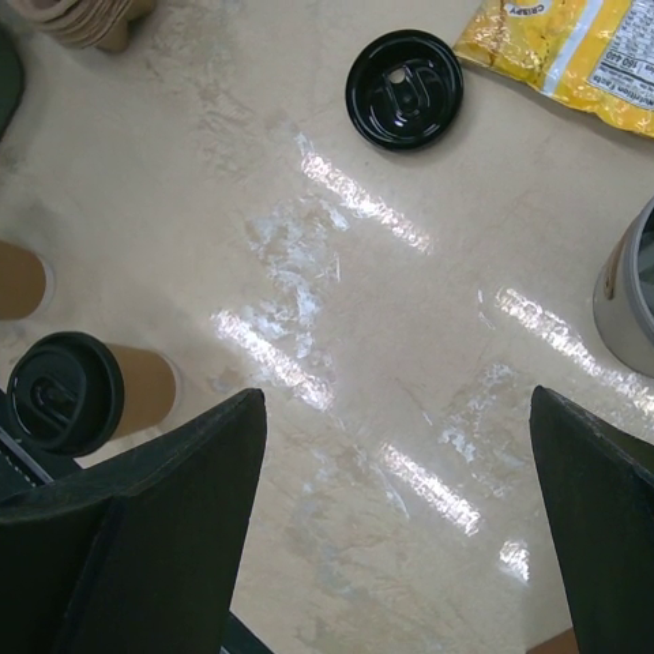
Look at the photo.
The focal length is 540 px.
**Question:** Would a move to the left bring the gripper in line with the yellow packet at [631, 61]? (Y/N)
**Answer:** N.

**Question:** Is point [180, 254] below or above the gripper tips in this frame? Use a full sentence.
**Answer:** In the frame, point [180, 254] is above the gripper tips.

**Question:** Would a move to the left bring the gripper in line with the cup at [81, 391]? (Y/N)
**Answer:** Y.

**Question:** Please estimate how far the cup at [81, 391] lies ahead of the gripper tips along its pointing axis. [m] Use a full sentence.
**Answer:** Measured along the approach axis, the fingertips are short of the cup at [81, 391] by 0.113 meters.

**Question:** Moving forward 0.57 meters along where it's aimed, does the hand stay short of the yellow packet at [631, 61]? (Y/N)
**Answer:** N.

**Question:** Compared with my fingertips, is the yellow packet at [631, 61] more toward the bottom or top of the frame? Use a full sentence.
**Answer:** The yellow packet at [631, 61] is nearer the top of the frame than the fingertips.

